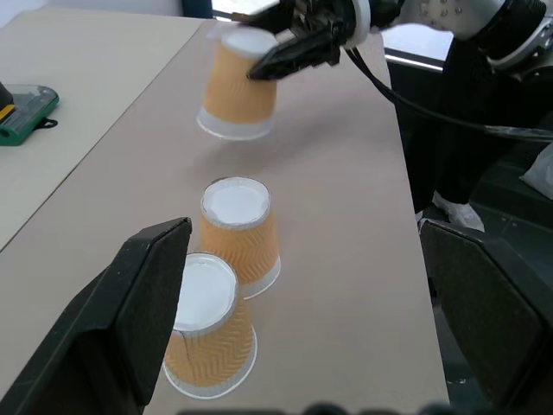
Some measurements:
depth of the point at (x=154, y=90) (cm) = 52.3
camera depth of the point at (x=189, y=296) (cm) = 18.6
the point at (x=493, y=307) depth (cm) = 7.1
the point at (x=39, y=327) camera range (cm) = 25.9
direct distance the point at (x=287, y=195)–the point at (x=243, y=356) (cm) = 18.6
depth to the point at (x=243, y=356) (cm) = 22.2
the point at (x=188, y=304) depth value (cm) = 18.3
